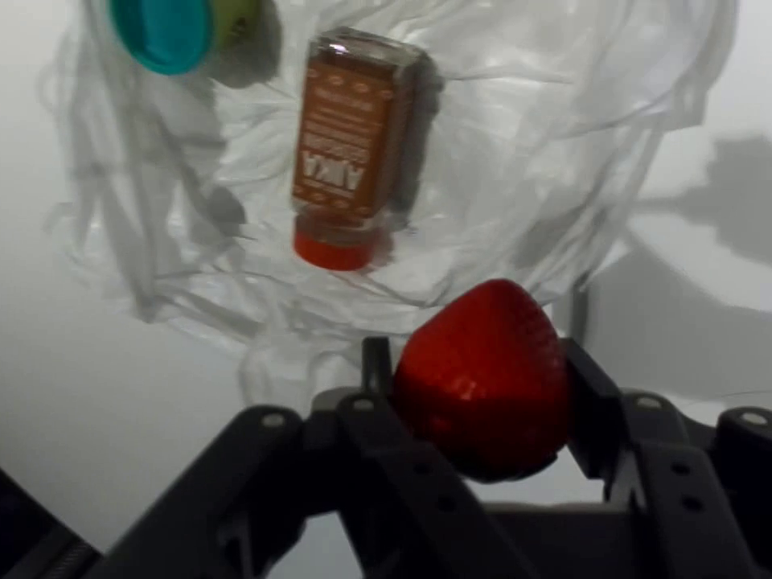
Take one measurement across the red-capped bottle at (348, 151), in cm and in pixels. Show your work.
True size: about 5.2 cm
Edges: (297, 138), (400, 164)
Size in the image = sqrt((400 - 297)^2 + (164 - 138)^2) = 106 px
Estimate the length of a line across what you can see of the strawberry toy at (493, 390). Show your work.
True size: about 4.4 cm
Edges: (434, 316), (550, 461)
Size in the image = sqrt((550 - 434)^2 + (461 - 316)^2) = 186 px
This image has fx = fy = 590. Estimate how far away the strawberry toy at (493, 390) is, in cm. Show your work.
Depth = focal length * true size / size in the image = 590 * 4.4 / 186 = 14.0 cm
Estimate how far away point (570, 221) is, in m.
0.251
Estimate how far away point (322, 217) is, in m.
0.287
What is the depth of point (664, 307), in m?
0.291
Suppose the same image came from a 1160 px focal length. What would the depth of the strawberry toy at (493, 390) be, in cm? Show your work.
Depth = focal length * true size / size in the image = 1160 * 4.4 / 186 = 27.4 cm
